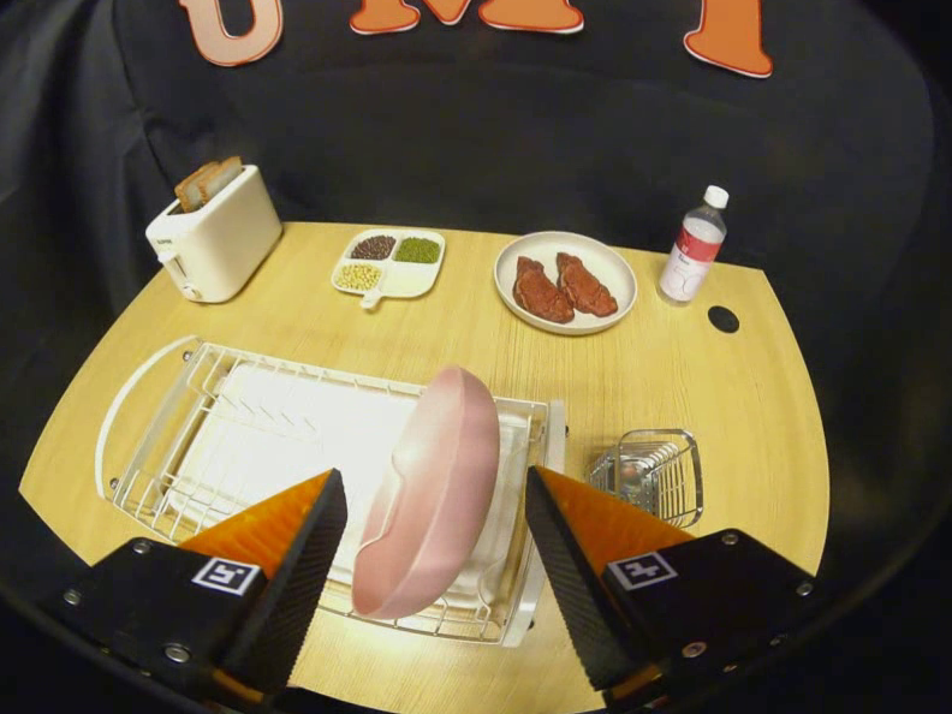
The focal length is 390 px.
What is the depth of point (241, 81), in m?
0.532
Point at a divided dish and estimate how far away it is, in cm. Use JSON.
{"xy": [388, 262], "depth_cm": 54.0}
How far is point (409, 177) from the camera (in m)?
0.623
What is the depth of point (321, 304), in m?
0.509
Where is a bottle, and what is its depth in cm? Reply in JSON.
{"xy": [692, 247], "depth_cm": 38.8}
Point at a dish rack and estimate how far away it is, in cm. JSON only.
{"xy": [216, 433], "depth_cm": 37.9}
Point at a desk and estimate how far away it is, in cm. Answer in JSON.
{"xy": [708, 385], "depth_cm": 36.2}
